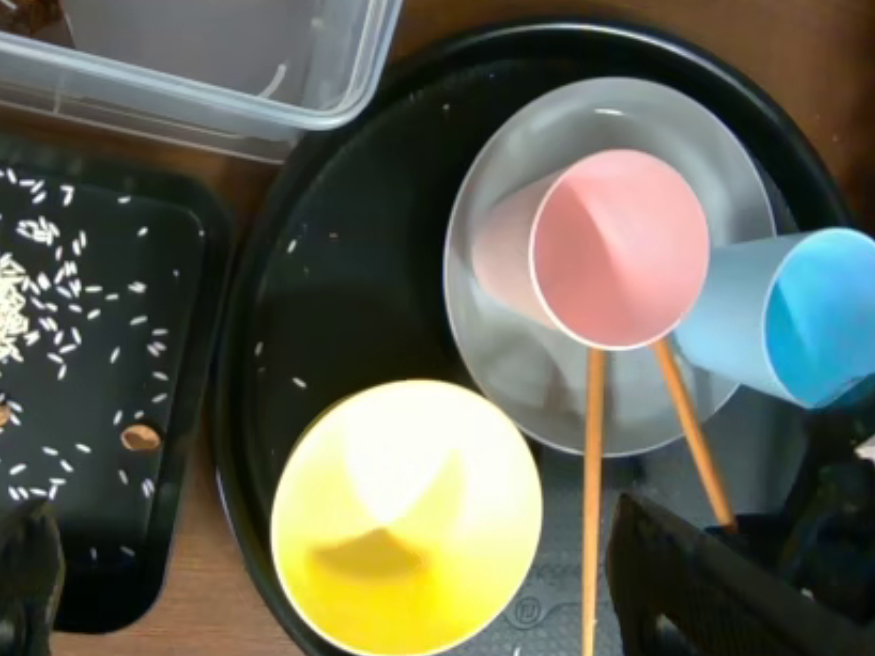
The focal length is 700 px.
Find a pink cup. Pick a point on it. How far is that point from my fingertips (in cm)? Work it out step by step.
Where the fingertips would meet: pixel (332, 533), depth: about 9.5 cm
Pink cup: pixel (591, 242), depth: about 29.5 cm
Forward = object depth - fingertip depth = 29.5 - 9.5 = 20.0 cm
Right of the fingertips: about 10.8 cm
Down from the fingertips: about -5.3 cm
Distance = sqrt(forward^2 + right^2 + down^2) = sqrt(20.0^2 + 10.8^2 + (-5.3)^2) = 23.3 cm
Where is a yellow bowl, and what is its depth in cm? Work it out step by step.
Position in the image: (407, 511)
Edges: (272, 520), (540, 520)
Apparent size = 540 - 272 = 268 px
True size: about 11.9 cm
Depth = focal length * true size / apparent size = 700 * 11.9 / 268 = 31.1 cm
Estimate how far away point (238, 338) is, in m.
0.31
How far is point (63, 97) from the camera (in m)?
0.29
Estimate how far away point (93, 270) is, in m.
0.30
